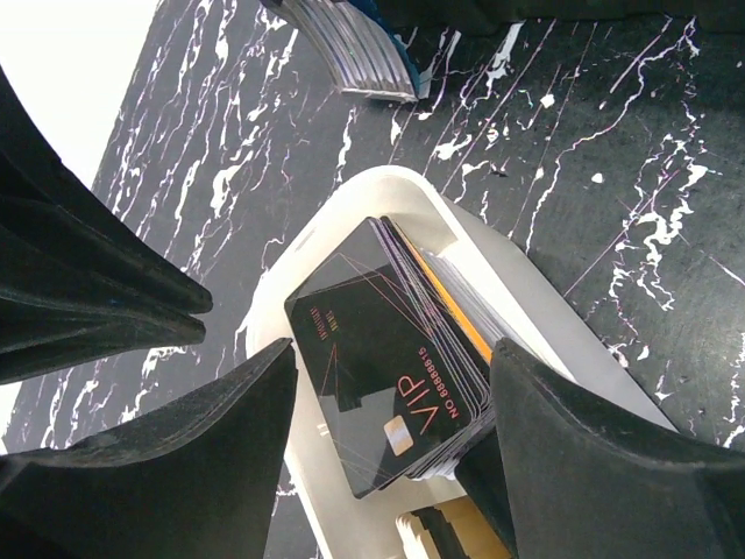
How far past the fingertips, in the pointing direction, is the white oval tray seen at [388, 191] in millimetres? Digits only. -> 64
